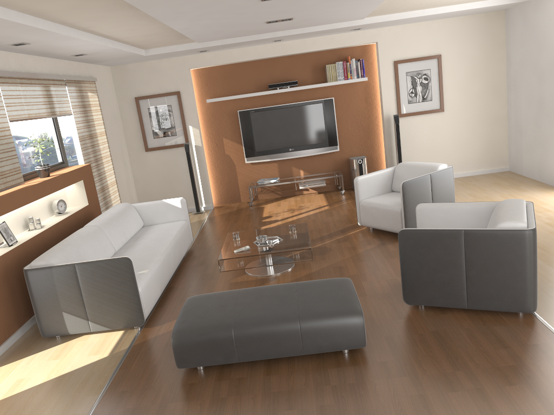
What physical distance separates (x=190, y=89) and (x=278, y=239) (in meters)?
3.82

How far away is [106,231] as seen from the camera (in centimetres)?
498

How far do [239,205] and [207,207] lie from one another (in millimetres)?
548

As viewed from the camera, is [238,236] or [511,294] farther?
[238,236]

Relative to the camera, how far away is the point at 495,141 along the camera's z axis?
7817mm

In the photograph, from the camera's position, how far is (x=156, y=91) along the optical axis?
303 inches

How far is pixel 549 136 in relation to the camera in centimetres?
655

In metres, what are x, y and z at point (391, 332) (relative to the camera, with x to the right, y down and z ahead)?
(0.82, 0.89, 3.43)

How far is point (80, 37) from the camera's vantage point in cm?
463

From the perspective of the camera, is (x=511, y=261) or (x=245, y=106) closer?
(x=511, y=261)

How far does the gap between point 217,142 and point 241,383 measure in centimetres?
559

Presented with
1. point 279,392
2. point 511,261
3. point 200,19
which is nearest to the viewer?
point 279,392

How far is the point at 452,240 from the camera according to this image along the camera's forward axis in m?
3.41

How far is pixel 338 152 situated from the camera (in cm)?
814

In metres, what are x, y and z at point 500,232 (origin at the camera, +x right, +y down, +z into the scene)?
(1.52, 0.17, 3.26)

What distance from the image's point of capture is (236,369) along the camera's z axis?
322cm

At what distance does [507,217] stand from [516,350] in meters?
0.90

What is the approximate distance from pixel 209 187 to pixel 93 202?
7.76ft

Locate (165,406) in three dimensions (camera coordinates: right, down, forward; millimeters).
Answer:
(-680, 1217, 2936)

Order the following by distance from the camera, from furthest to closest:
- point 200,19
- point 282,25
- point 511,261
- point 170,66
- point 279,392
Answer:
1. point 170,66
2. point 282,25
3. point 200,19
4. point 511,261
5. point 279,392

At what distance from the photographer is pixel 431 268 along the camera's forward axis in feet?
11.6

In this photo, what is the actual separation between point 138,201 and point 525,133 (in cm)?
623
